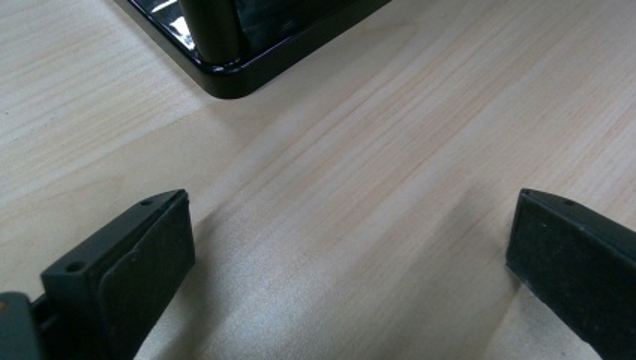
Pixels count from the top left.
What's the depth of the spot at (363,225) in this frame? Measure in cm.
10.2
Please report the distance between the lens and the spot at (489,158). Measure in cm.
11.3
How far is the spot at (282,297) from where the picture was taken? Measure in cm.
9.2
